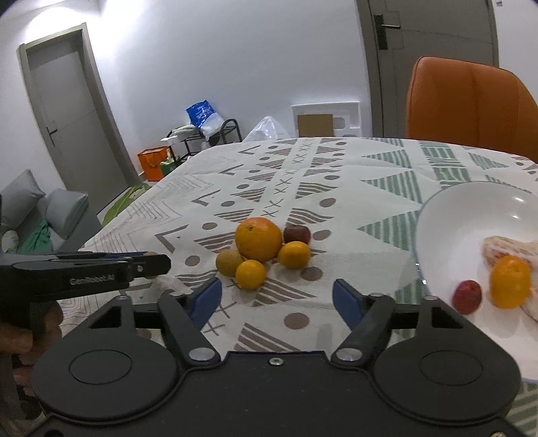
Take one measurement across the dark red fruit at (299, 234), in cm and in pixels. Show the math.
True size ~ 2.6 cm
Edges: (283, 233), (311, 235)
Size in the image = sqrt((311 - 283)**2 + (235 - 233)**2) = 28 px
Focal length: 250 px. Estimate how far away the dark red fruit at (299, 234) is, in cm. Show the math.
Distance = focal length * true size / size in the image = 250 * 2.6 / 28 = 23.2 cm
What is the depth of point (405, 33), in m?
1.009
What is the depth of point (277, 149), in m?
0.443
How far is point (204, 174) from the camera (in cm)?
42.6
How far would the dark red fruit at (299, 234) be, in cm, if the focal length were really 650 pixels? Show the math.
Distance = focal length * true size / size in the image = 650 * 2.6 / 28 = 60.4 cm
